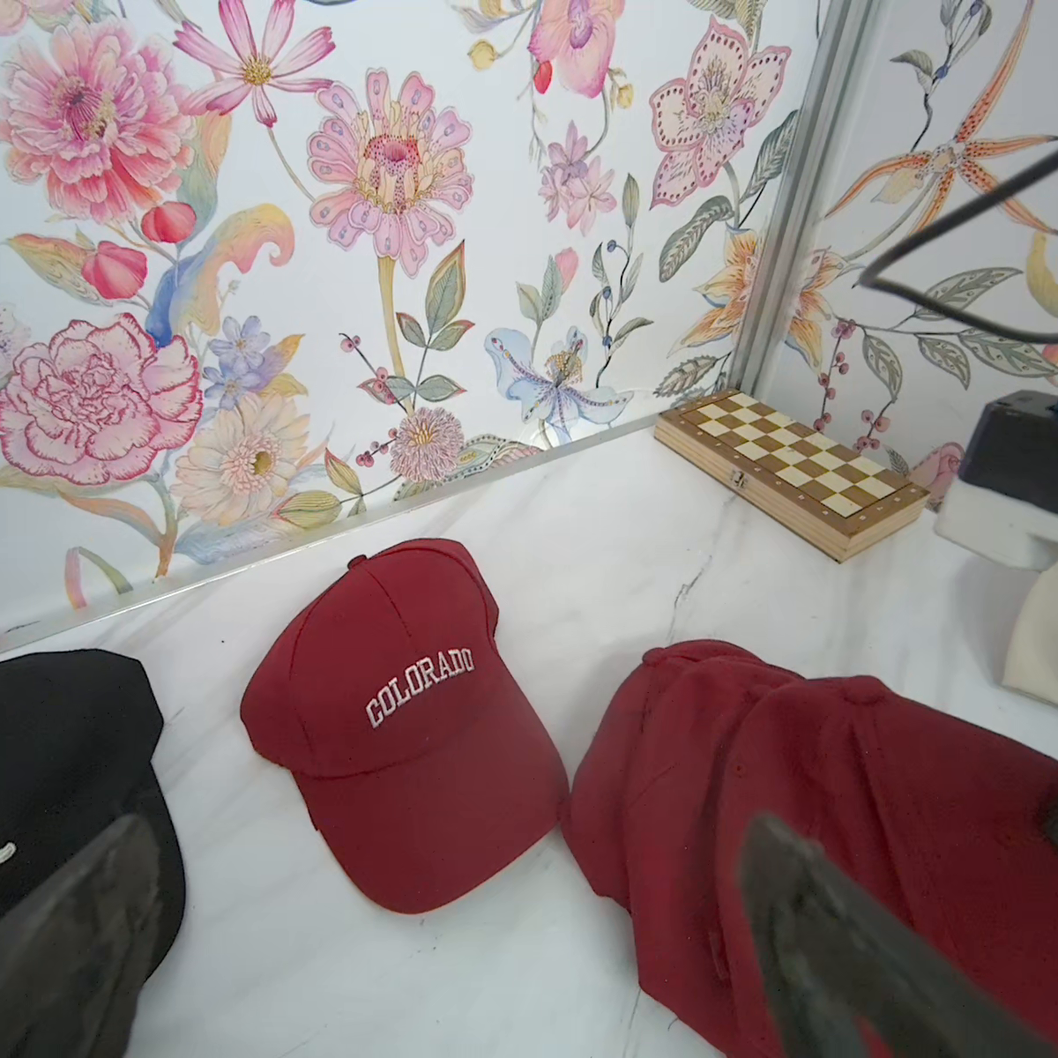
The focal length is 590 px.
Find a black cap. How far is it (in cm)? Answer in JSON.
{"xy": [2, 765], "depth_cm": 32.7}
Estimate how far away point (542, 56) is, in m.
0.510
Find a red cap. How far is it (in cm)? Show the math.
Pixel: (383, 703)
Opposite edges: (321, 595), (513, 858)
Size in pixels = √((513 - 321)² + (858 - 595)²) = 326 px
True size ≈ 18.9 cm
Depth = focal length · true size / size in pixels = 590 · 18.9 / 326 = 34.2 cm
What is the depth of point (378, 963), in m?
0.323
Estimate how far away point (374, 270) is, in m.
0.535
